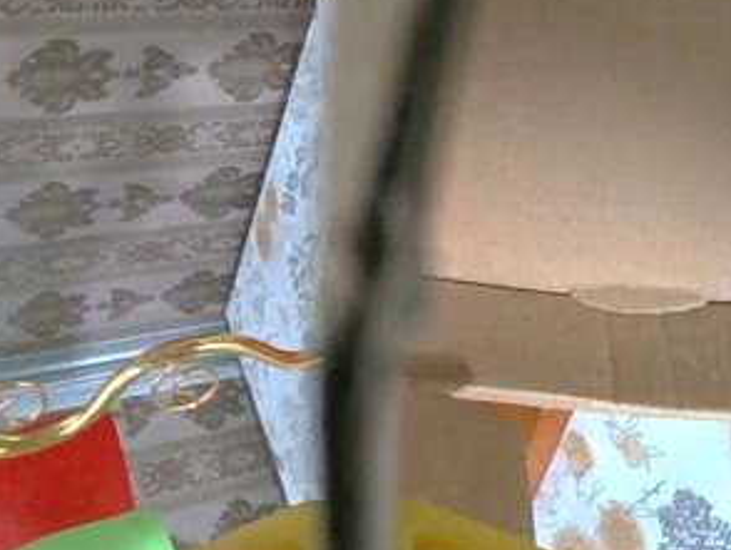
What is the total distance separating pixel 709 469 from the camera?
1.219 ft

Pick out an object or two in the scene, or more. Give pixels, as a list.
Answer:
- thin box wall (413, 33)

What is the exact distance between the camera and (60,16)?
59.0 cm

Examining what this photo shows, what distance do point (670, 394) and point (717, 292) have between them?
0.035 m

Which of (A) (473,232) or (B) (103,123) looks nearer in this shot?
(A) (473,232)

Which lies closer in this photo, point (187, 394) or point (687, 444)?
point (687, 444)

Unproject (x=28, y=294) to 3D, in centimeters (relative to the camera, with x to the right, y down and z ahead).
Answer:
(-28.4, 1.6, 81.7)

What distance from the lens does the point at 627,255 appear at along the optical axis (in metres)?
0.267

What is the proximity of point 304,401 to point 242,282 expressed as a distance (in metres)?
0.149

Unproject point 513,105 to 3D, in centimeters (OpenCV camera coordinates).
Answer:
(3.7, -4.2, 23.9)

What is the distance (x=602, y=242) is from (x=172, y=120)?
0.496 meters

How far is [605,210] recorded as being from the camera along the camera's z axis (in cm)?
25.9

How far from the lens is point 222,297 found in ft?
3.045

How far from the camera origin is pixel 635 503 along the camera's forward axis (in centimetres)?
41.4

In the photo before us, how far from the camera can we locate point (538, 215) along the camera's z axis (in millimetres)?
259

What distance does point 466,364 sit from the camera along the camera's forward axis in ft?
0.842

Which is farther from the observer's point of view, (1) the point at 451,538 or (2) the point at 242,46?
(2) the point at 242,46

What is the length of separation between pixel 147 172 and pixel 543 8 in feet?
1.834
